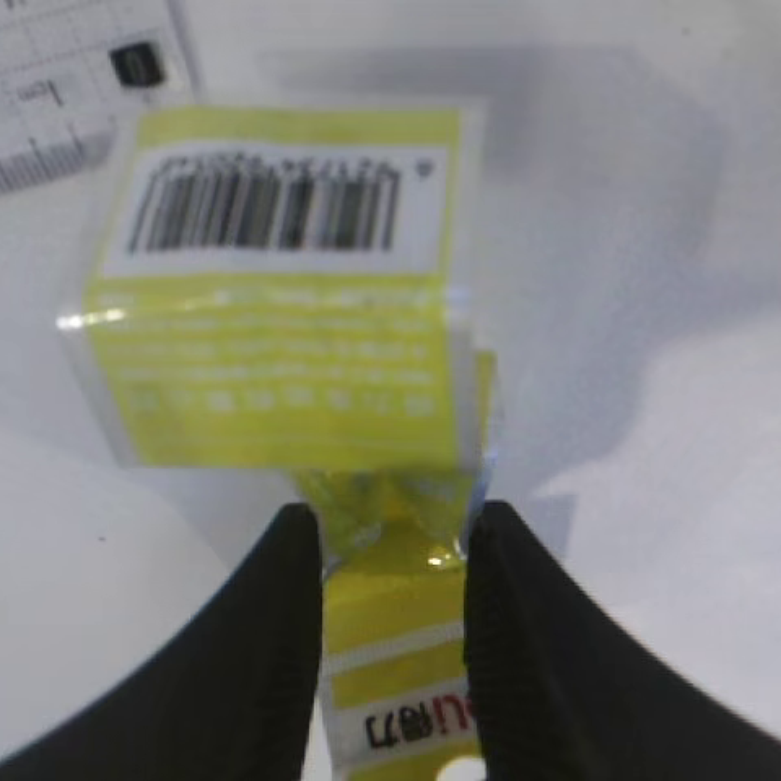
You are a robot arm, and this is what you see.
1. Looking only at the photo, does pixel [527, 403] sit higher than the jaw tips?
Yes.
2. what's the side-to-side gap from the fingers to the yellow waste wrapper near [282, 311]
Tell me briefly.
1.0 centimeters left, roughly.
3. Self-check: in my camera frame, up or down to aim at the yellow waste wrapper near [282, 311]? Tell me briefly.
Up.
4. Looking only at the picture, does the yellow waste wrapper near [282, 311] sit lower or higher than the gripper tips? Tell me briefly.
In the picture, the yellow waste wrapper near [282, 311] appears higher than the gripper tips.
